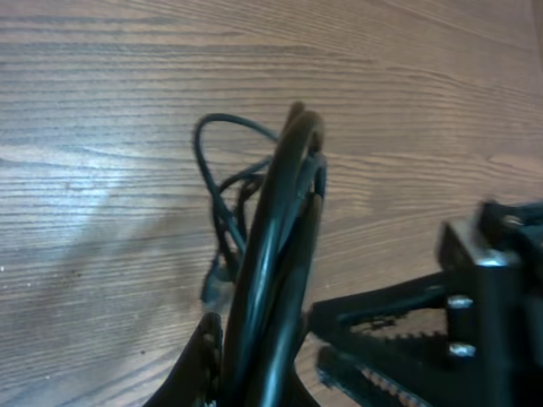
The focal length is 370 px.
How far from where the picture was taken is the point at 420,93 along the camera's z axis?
0.520 m

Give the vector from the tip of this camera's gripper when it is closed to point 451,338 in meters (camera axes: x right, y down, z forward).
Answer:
(0.080, 0.020, 0.057)

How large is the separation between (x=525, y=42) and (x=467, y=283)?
0.770m

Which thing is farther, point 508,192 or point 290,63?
point 508,192

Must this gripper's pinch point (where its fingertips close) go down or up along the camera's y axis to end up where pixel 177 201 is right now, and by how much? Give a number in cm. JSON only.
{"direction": "up", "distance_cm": 3.5}

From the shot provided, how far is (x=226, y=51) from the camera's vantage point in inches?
13.86

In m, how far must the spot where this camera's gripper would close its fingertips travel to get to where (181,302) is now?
0.217

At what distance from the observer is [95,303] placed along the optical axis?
0.259m

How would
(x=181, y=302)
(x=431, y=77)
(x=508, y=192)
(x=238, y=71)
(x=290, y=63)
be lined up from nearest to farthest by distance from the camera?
(x=181, y=302) < (x=238, y=71) < (x=290, y=63) < (x=431, y=77) < (x=508, y=192)

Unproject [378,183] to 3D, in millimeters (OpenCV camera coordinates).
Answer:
(126, -23, 448)

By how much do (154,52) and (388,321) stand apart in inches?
10.90

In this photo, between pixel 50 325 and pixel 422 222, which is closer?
pixel 50 325

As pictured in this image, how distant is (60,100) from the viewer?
0.862 ft

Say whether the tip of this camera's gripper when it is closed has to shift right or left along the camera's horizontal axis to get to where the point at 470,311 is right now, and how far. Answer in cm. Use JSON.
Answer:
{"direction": "right", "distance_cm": 8.9}

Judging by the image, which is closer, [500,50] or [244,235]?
[244,235]

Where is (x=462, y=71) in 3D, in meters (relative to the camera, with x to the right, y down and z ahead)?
(0.292, -0.203, 0.588)

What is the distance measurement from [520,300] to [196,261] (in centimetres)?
22.5

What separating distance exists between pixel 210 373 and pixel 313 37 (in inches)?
16.43

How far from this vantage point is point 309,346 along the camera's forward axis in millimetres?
362

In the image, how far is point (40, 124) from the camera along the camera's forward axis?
25.3 cm

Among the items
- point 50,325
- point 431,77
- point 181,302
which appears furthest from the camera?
point 431,77

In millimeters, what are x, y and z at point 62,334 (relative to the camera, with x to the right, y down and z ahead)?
(-146, 92, 245)

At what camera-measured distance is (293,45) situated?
1.316 feet

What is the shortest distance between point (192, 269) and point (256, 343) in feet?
0.805

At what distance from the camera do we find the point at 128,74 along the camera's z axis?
29.4 cm

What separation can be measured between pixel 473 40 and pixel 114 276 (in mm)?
651

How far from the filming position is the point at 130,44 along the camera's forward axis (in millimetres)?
299
